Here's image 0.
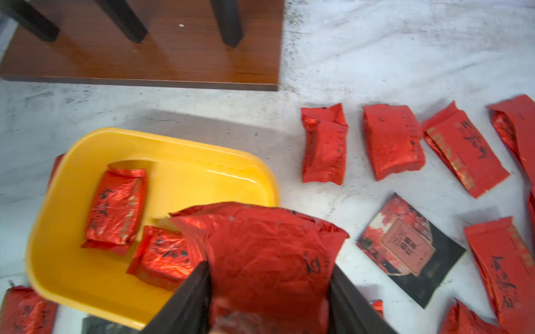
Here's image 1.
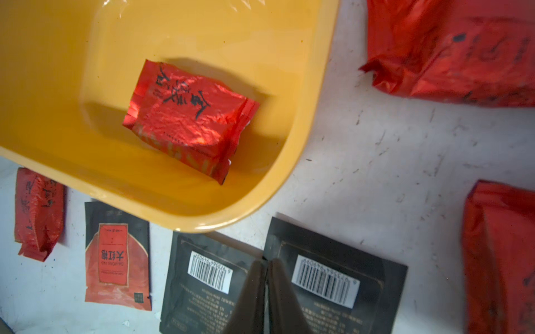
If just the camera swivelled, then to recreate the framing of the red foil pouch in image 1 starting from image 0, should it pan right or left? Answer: right
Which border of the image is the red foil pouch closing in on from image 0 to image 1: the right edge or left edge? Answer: left edge
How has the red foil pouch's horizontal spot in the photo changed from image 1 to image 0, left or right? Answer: right
